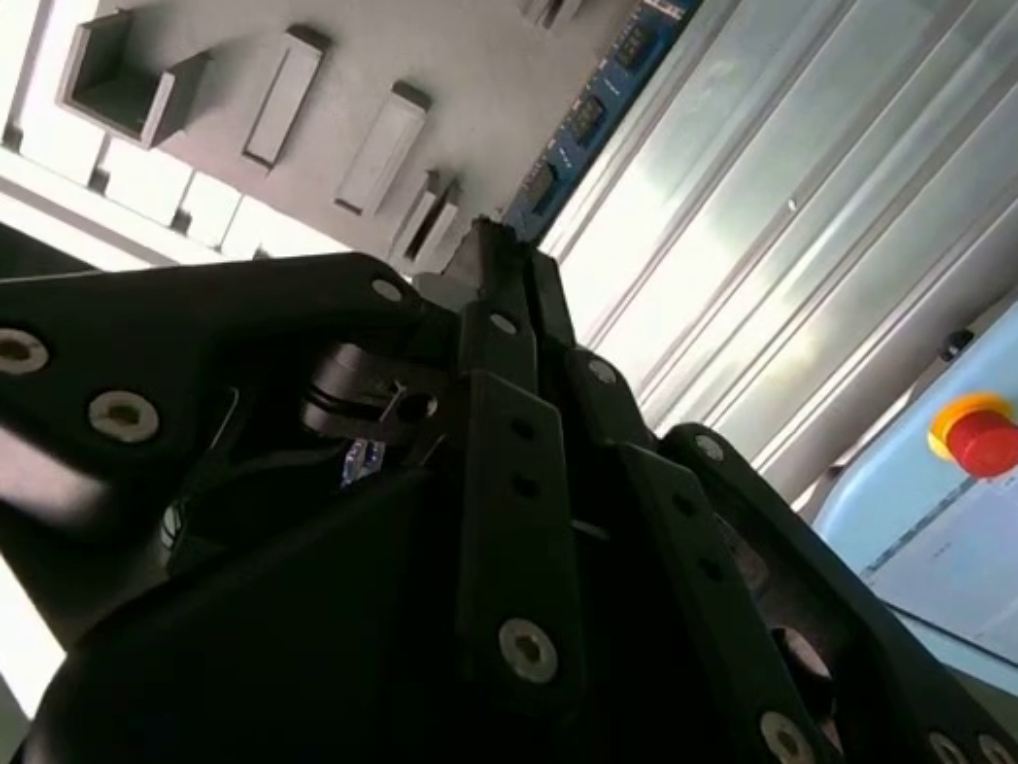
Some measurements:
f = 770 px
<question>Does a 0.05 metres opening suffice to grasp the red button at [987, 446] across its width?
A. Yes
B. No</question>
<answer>A</answer>
